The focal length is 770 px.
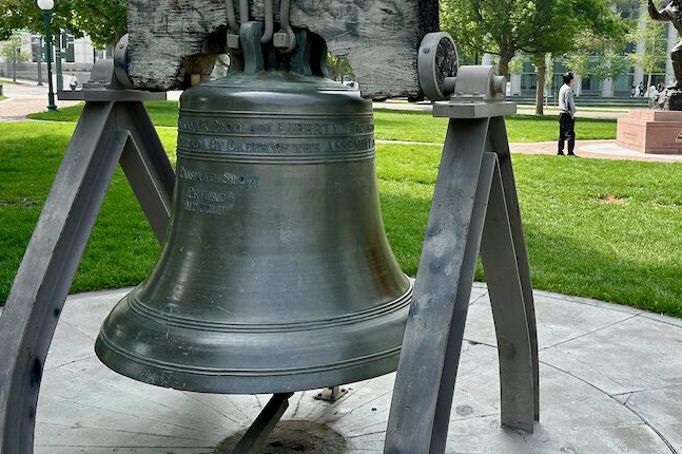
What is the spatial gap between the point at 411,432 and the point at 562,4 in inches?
1100

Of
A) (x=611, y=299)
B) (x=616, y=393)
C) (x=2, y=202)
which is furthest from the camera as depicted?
(x=2, y=202)

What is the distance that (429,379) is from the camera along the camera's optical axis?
8.22 feet

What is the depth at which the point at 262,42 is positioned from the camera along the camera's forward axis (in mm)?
2852

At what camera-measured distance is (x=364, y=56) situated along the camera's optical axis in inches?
105

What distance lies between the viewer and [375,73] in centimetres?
265

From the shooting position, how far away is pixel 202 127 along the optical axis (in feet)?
9.36

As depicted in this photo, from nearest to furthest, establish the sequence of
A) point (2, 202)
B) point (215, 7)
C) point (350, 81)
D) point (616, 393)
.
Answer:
1. point (215, 7)
2. point (350, 81)
3. point (616, 393)
4. point (2, 202)

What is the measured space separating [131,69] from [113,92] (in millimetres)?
256

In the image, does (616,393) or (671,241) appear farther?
(671,241)

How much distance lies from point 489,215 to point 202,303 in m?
1.18

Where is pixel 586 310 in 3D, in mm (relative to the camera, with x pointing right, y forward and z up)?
(1824, 5619, -625)

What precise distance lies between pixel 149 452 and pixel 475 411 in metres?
1.57

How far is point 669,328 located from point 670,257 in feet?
7.67

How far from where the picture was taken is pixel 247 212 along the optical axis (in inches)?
112

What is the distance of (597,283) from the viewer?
634 centimetres

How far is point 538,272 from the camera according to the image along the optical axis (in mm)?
6682

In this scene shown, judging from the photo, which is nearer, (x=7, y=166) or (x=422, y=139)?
(x=7, y=166)

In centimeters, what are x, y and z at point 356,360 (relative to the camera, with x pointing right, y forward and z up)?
(6, 274, -47)

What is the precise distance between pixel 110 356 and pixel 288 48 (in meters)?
1.31

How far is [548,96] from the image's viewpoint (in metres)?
58.8

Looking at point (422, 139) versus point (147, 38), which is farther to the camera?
point (422, 139)

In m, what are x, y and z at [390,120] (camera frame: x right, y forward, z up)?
(1.68, 25.86, 3.58)
